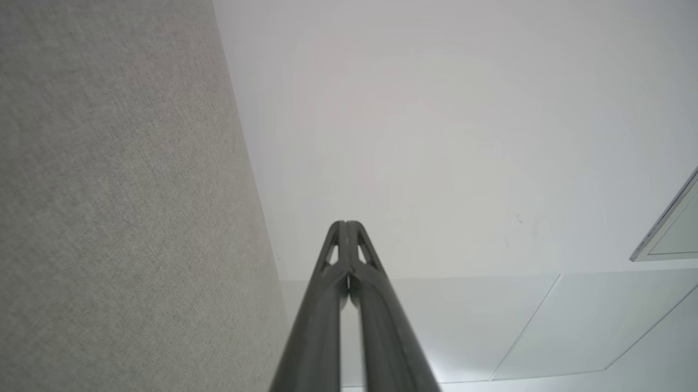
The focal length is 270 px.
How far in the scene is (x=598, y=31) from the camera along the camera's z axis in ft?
1.333

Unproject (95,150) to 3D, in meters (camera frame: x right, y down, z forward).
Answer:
(-0.145, -0.020, 0.147)

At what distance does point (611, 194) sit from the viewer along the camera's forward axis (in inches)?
21.54

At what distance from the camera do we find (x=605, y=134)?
484 millimetres

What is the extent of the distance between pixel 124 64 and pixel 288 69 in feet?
1.132

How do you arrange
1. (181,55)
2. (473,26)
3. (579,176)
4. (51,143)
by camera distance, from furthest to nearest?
(579,176), (473,26), (181,55), (51,143)

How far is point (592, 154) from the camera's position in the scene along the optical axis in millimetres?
503

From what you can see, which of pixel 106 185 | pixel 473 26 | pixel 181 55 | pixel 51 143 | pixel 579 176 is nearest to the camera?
pixel 51 143

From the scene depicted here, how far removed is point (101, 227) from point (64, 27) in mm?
109

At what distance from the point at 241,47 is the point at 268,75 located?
2.51 inches

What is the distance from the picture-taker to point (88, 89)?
0.143 m

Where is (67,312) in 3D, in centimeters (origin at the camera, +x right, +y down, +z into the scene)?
(-14.7, 6.7, 13.0)

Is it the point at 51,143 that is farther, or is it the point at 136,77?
the point at 136,77

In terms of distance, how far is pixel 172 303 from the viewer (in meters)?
0.207

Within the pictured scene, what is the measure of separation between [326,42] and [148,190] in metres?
0.382

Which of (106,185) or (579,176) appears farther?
(579,176)

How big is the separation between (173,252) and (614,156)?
73.6cm

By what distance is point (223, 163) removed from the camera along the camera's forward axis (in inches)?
11.94

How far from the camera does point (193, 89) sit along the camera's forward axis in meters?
0.248

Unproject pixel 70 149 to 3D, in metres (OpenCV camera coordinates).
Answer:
(-0.145, -0.019, 0.133)

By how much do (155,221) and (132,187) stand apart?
32mm

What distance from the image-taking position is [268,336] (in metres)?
0.456

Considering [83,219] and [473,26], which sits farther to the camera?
[473,26]
